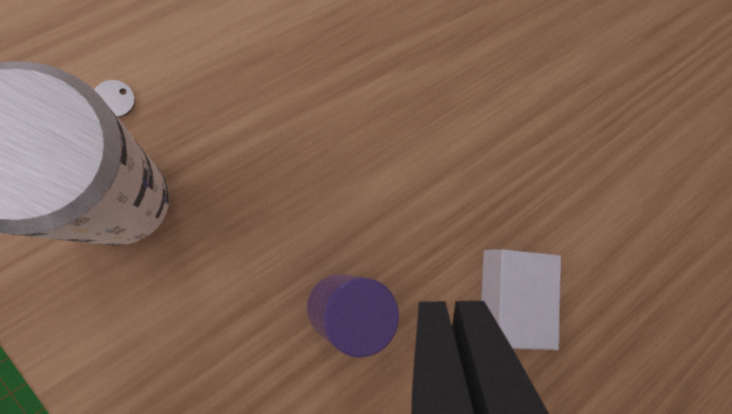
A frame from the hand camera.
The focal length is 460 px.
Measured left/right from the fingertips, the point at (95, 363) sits 16.8 cm left.
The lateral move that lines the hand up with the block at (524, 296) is 8.4 cm right.
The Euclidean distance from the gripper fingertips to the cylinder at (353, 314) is 11.6 cm.
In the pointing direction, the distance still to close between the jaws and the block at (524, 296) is 12.9 cm.
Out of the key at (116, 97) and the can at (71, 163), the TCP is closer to the can.
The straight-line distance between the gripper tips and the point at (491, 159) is 22.8 cm.
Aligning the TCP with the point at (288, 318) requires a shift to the left.
